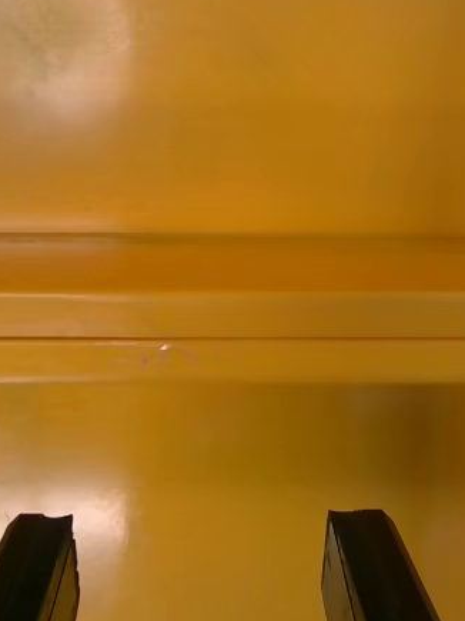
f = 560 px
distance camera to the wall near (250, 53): 208 mm
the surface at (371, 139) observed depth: 222 mm
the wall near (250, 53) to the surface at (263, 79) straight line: 11 mm
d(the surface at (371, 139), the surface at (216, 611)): 239 mm
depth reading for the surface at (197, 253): 212 mm
